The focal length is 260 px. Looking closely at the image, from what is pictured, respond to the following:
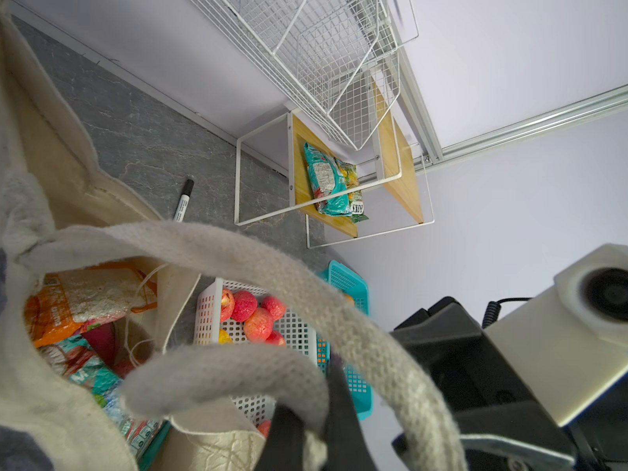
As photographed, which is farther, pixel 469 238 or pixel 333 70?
pixel 469 238

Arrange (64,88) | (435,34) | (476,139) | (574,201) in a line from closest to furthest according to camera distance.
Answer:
(64,88) → (435,34) → (574,201) → (476,139)

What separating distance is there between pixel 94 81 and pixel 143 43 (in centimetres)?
9.5

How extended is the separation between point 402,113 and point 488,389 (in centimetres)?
60.4

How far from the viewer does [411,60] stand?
1.616 feet

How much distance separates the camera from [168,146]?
476mm

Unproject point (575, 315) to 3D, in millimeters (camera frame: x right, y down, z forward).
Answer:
(125, 36, 130)

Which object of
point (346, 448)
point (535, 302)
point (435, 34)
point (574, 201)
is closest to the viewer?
point (346, 448)

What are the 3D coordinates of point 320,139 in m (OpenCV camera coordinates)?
(0.017, -0.218, 0.640)

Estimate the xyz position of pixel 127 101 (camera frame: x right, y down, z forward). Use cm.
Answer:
(-30.8, -20.7, 42.7)

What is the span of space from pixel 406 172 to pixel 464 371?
495mm

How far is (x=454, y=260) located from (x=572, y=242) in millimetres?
249

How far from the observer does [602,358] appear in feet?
0.401

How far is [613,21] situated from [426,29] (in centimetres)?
32.1

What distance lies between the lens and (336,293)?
8.0 centimetres

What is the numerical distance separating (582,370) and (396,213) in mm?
769

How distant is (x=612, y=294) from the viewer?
0.117m

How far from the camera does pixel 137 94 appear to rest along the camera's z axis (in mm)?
443

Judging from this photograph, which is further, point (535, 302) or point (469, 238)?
point (469, 238)

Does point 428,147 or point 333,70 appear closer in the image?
point 333,70

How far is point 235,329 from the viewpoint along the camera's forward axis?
515 mm

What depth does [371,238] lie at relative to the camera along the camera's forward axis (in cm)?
90.5

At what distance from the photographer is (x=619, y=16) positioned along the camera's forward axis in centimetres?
44.4
